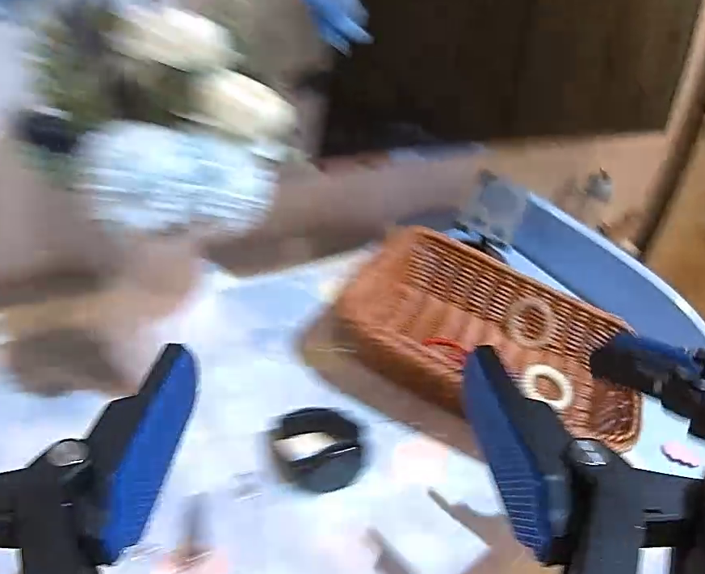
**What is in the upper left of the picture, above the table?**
Pale flowers, blurred

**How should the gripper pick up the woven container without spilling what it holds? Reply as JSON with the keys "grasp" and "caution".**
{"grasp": "grip the rim firmly", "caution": "keep it level and lift slowly so the loose items stay inside"}

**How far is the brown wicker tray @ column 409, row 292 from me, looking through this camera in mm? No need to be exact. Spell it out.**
five hundred thirty-five millimetres

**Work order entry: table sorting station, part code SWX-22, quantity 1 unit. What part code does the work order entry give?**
The part code given is SWX-22.

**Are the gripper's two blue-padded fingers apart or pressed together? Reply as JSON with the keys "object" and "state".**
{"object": "gripper fingers", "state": "apart"}

